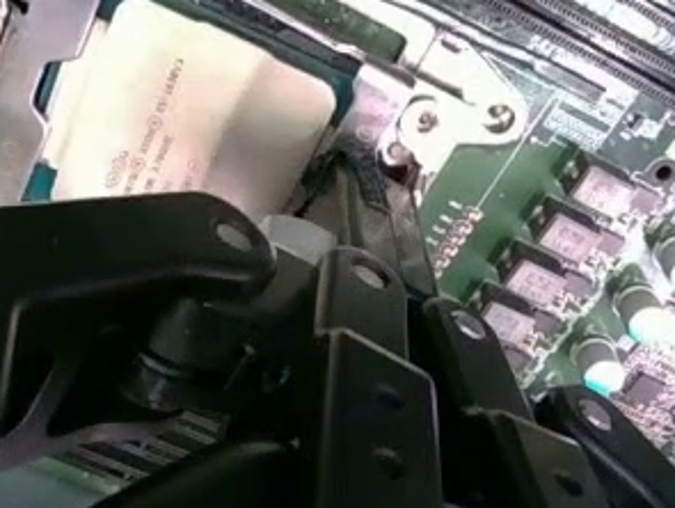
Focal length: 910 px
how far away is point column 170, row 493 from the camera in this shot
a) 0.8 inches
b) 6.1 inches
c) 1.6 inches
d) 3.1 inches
d
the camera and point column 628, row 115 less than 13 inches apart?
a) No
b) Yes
b
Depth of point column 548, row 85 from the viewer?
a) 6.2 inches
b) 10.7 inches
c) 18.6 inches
a
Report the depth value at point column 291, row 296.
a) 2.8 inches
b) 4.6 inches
b
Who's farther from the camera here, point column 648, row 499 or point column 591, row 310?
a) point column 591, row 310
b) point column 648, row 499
a
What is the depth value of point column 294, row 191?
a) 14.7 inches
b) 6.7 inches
b
